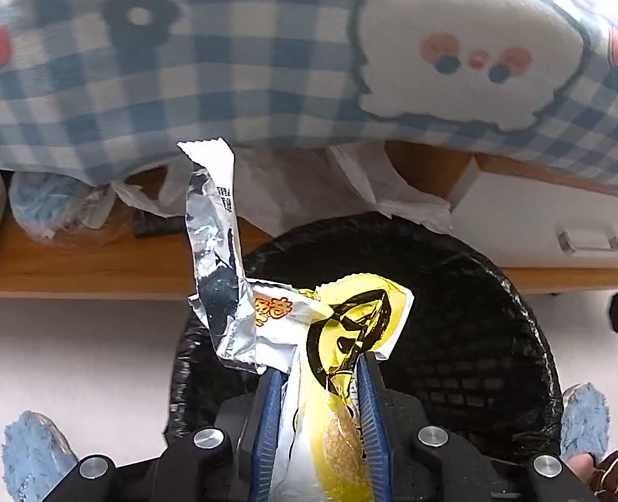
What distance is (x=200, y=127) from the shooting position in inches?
6.19

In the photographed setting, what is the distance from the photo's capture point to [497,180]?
10.03 inches

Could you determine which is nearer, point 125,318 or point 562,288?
point 562,288

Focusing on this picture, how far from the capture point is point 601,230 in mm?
326

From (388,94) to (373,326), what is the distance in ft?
0.312

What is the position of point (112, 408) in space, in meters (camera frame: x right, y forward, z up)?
(-0.258, 0.417, -0.200)

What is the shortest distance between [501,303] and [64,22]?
0.326m

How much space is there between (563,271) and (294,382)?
443 mm

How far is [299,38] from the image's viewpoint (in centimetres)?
12.2

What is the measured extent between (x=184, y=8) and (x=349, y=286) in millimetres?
114

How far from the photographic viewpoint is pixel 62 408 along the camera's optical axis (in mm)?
405

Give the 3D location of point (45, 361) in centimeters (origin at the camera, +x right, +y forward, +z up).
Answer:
(-37.7, 43.0, -14.9)

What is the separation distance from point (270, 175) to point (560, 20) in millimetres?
234

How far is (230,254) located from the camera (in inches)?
4.34

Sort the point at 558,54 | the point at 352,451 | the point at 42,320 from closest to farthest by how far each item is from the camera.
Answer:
1. the point at 352,451
2. the point at 558,54
3. the point at 42,320

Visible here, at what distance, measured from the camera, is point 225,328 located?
0.367ft

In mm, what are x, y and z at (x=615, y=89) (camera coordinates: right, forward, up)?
(148, 128, 83)

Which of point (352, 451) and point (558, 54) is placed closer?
point (352, 451)

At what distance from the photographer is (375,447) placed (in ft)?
0.246

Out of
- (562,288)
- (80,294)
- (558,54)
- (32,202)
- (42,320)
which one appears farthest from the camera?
(42,320)

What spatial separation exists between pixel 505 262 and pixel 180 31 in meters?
0.386

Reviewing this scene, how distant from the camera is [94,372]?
43.5cm

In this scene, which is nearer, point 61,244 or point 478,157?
point 478,157
